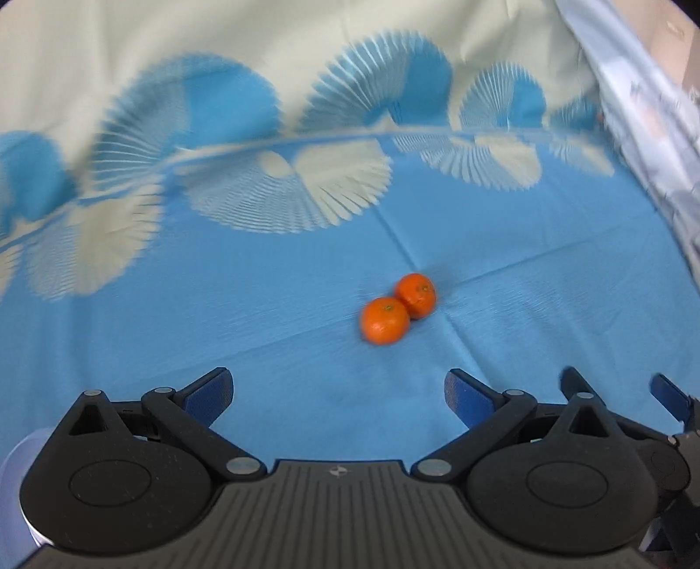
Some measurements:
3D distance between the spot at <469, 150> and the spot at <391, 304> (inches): 13
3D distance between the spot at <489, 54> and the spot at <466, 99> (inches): 4
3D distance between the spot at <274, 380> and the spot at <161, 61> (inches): 15
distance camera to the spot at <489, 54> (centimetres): 39
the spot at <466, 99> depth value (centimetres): 45
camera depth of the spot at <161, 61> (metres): 0.27
